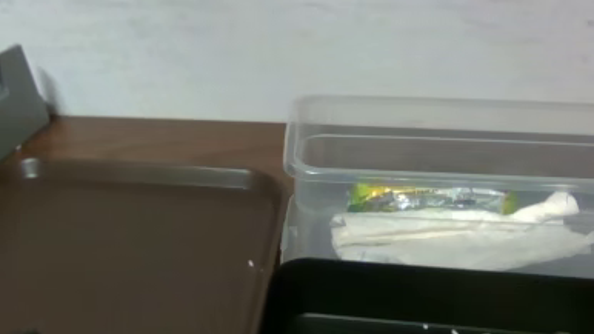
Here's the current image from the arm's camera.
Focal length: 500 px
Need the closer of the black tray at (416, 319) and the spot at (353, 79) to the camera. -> black tray at (416, 319)
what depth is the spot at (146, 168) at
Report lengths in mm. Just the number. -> 490
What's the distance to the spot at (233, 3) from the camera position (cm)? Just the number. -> 56.9
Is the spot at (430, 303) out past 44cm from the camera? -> nope
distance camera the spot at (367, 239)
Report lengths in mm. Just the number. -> 371
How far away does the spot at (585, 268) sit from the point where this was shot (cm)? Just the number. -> 36.8
